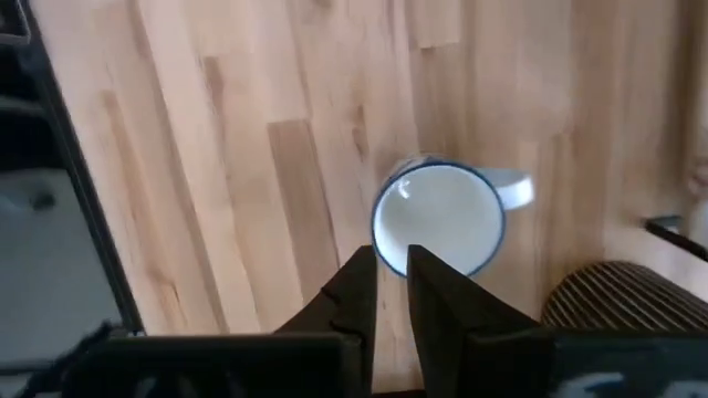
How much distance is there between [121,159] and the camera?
13.37 inches

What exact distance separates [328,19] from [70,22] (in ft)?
0.74

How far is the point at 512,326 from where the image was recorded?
0.06 meters

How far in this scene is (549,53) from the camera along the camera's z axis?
0.29 m

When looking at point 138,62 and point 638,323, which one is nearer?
point 638,323

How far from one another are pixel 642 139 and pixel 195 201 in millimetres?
411

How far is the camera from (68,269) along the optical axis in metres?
0.37

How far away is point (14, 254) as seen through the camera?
0.37m

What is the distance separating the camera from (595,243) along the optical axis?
1.107ft

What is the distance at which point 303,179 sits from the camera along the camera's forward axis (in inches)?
13.22

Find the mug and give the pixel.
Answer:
[438, 226]

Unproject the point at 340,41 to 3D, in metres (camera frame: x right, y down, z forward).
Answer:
(-0.017, -0.135, 0.301)

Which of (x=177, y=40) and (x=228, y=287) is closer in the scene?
(x=177, y=40)

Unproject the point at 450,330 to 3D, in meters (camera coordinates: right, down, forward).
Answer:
(0.017, 0.025, 0.069)

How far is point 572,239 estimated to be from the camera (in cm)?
33.8

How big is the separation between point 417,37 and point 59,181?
0.37m

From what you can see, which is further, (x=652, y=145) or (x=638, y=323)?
(x=652, y=145)

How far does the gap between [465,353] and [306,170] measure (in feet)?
0.93
